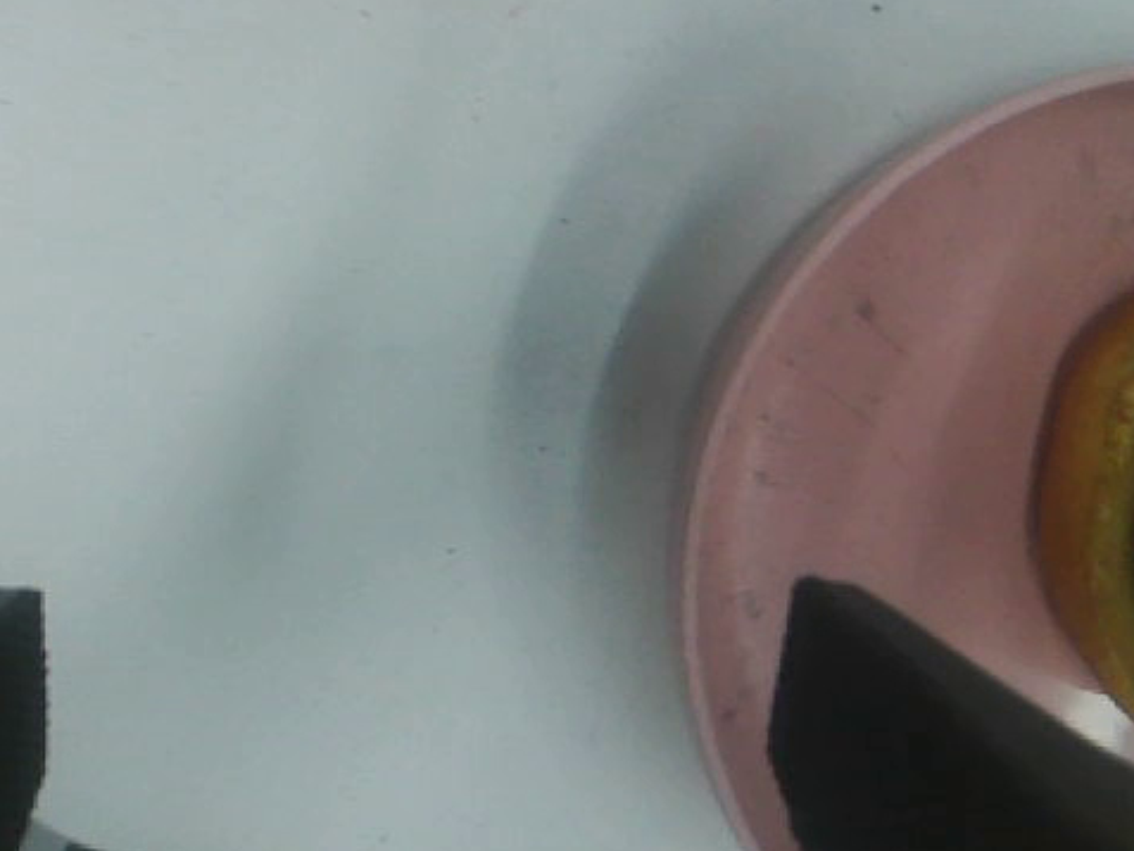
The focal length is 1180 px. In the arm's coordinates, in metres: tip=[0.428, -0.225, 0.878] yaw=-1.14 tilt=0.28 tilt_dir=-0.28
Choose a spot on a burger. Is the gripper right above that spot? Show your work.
Burger: pixel (1113, 528)
Spot straight below the gripper: (285, 423)
Offset right in the image ≈ 0.163 m
Offset up in the image ≈ -0.019 m
Image right, in the arm's axes = (cos(yaw), sin(yaw)) = (cos(-1.14), sin(-1.14)) = (0.418, -0.909)
Image up, in the arm's axes = (-sin(yaw), cos(yaw)) = (0.909, 0.418)
Move = offset right × image right + offset up × image up = 0.163 × (0.418, -0.909) + (-0.019) × (0.909, 0.418) = (0.051, -0.156) m
Target = tip + move = (0.428, -0.225) + (0.051, -0.156) = (0.479, -0.381) m
Distance to move = √(0.051² + (-0.156)²) = 0.164 m
Lined up (within 0.02 m)? 0.164 ≥ 0.02, so no
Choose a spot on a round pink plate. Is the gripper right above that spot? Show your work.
Round pink plate: pixel (842, 528)
Spot straight below the gripper: (285, 423)
Offset right in the image ≈ 0.122 m
Offset up in the image ≈ -0.025 m
Image right, in the arm's axes = (cos(yaw), sin(yaw)) = (cos(-1.14), sin(-1.14)) = (0.418, -0.909)
Image up, in the arm's axes = (-sin(yaw), cos(yaw)) = (0.909, 0.418)
Move = offset right × image right + offset up × image up = 0.122 × (0.418, -0.909) + (-0.025) × (0.909, 0.418) = (0.028, -0.121) m
Target = tip + move = (0.428, -0.225) + (0.028, -0.121) = (0.456, -0.346) m
Distance to move = √(0.028² + (-0.121)²) = 0.124 m
Lined up (within 0.02 m)? 0.124 ≥ 0.02, so no
